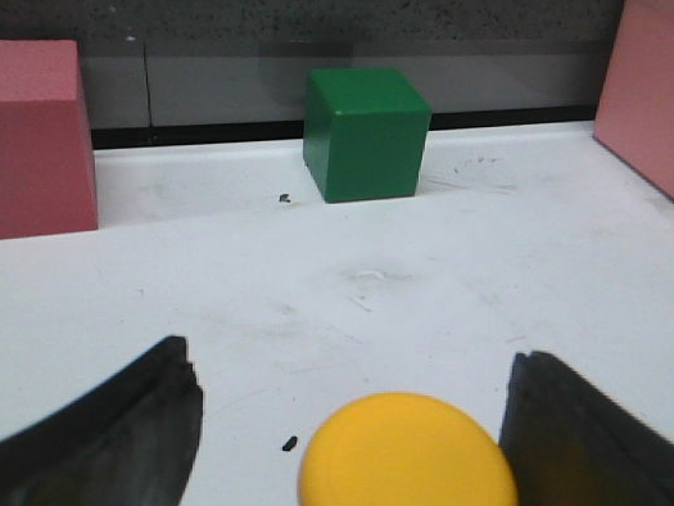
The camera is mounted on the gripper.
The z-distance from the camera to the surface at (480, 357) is 0.24m.
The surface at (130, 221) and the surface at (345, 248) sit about 0.10m from each other.
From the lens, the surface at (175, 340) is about 0.11m away.
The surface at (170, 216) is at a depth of 0.29m.
